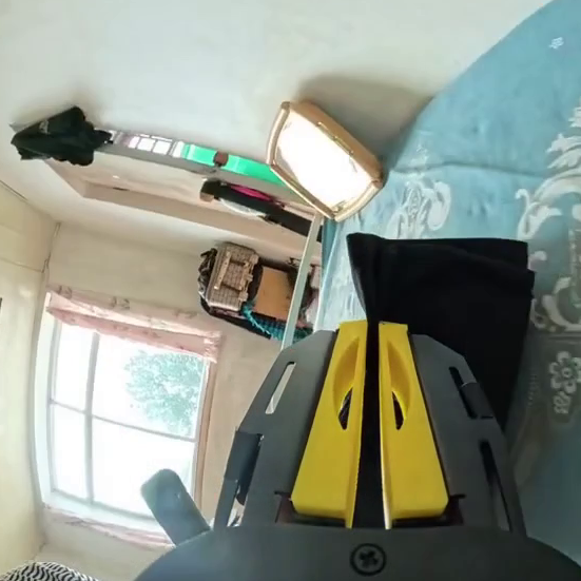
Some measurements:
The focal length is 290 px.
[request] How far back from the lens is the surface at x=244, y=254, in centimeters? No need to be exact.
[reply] 291
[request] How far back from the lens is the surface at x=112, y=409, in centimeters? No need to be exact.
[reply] 371
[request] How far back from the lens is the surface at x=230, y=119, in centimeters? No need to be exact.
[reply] 110
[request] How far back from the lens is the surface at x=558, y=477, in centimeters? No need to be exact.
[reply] 16
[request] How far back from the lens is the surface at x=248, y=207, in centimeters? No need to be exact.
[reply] 149
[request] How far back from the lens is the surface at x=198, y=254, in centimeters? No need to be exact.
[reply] 365
